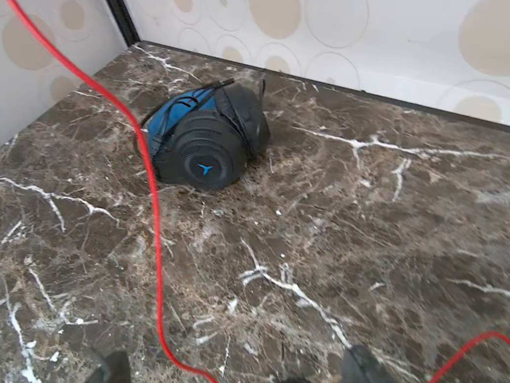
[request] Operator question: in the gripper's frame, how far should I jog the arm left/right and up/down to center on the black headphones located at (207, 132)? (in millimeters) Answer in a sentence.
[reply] Move the gripper 32mm left and 48mm down.
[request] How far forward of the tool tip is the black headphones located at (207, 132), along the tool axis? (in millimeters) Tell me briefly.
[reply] 315mm ahead.
